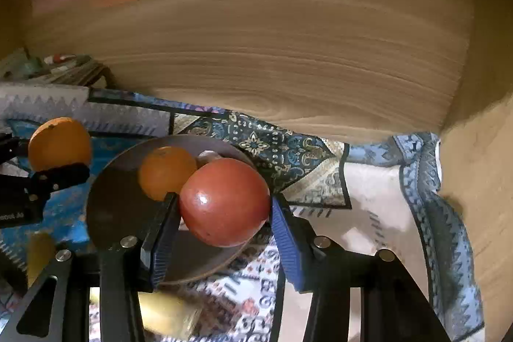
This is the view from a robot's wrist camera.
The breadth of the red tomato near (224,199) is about 4 centimetres.
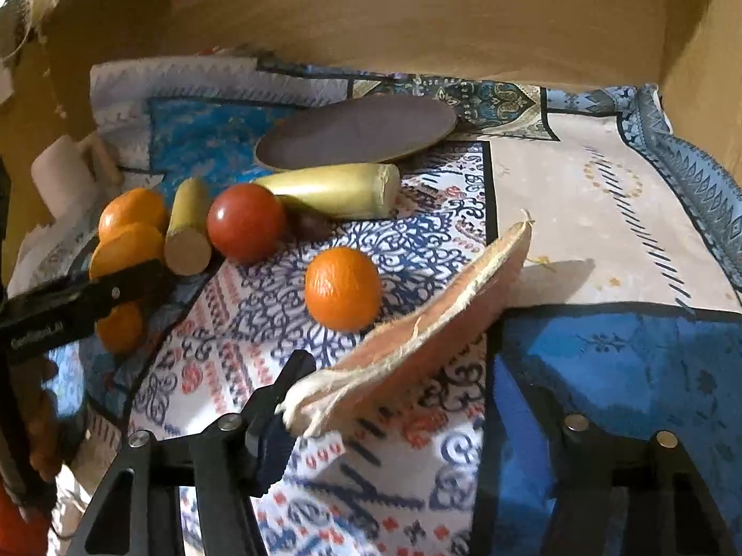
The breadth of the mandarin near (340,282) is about 3 centimetres.
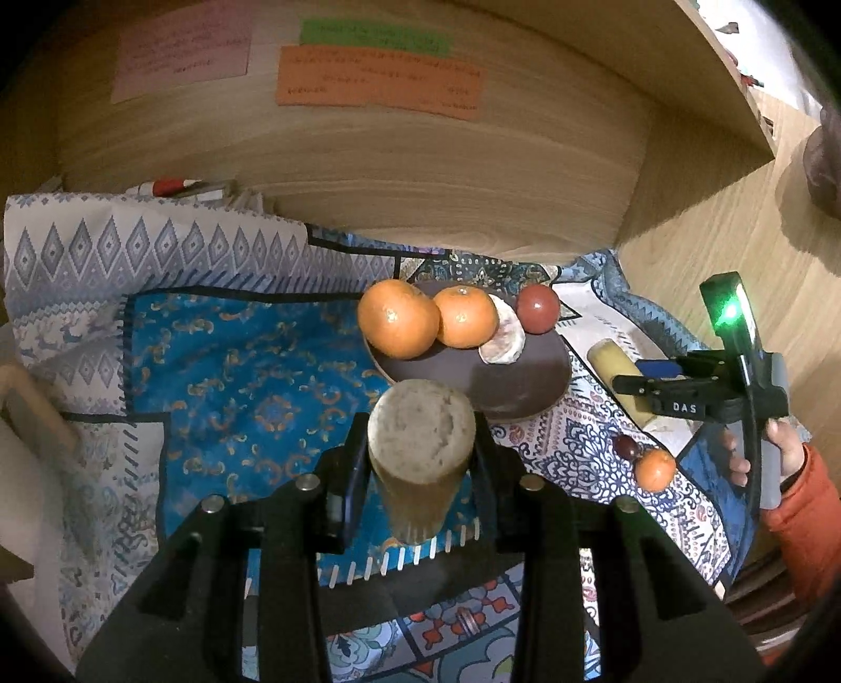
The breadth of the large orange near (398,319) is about 6 centimetres.
